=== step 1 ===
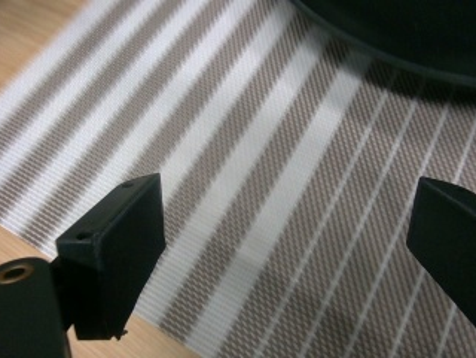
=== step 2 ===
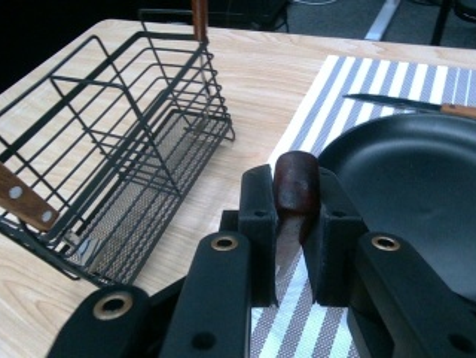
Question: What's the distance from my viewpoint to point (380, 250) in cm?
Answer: Around 6.7 cm.

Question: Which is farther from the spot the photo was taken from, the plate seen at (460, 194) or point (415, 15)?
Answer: Point (415, 15).

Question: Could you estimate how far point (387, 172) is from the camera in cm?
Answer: Around 29.6 cm.

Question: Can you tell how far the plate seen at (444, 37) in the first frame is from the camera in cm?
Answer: Around 13.5 cm.

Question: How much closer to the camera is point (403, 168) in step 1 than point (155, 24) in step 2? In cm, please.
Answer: 49.2 cm.

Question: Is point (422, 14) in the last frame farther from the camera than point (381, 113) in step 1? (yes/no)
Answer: Yes.

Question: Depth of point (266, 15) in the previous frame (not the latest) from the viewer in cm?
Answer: Around 16.3 cm.

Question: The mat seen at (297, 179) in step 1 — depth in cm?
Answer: Around 12.9 cm.

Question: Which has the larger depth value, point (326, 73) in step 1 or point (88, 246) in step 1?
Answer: Point (326, 73) in step 1.

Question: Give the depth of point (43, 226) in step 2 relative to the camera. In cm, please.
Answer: Around 17.8 cm.

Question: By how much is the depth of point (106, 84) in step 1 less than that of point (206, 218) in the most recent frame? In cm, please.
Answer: 16.1 cm.

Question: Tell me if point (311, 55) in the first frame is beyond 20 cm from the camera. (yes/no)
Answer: No.

